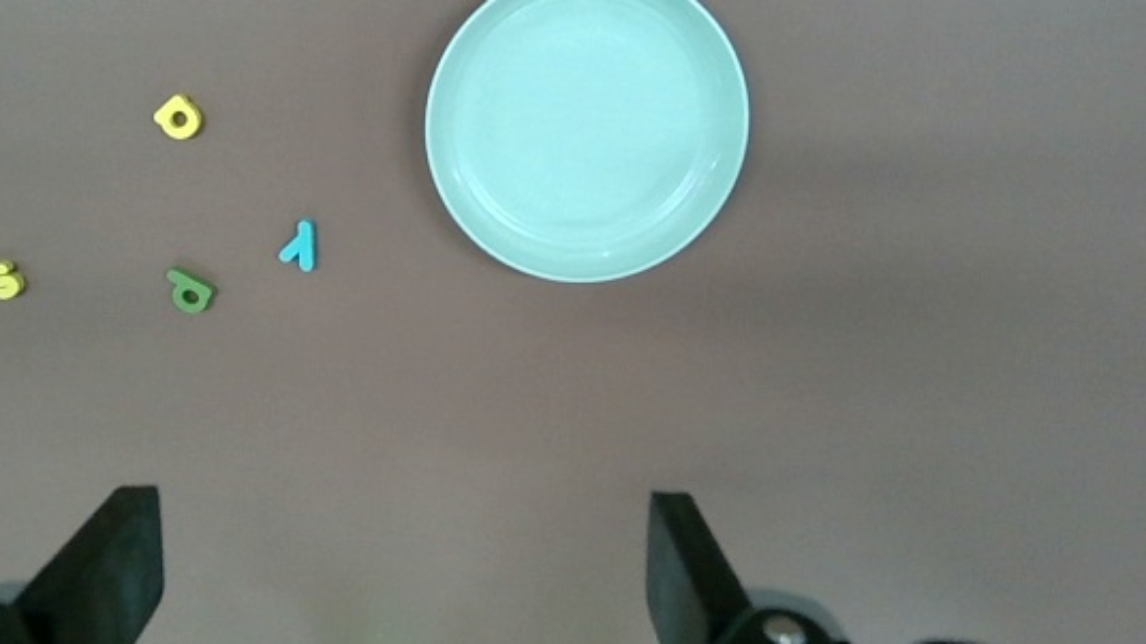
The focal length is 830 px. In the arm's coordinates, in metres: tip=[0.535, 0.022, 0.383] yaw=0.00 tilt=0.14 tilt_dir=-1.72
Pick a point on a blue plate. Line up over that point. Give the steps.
Blue plate: at (586, 97)
Where the gripper would land: (456, 153)
Offset right in the image ≈ 0.083 m
Offset up in the image ≈ 0.034 m
Image right, in the arm's axes = (cos(yaw), sin(yaw)) = (cos(0.00), sin(0.00)) = (1.000, 0.000)
Image up, in the arm's axes = (-sin(yaw), cos(yaw)) = (0.000, 1.000)
Move = offset right × image right + offset up × image up = 0.083 × (1.000, 0.000) + 0.034 × (0.000, 1.000) = (0.083, 0.034) m
Goal = tip + move = (0.535, 0.022) + (0.083, 0.034) = (0.618, 0.056) m
Length of the move = √(0.083² + 0.034²) = 0.090 m
Lined up before moving (within 0.02 m)? 0.090 ≥ 0.02, so no
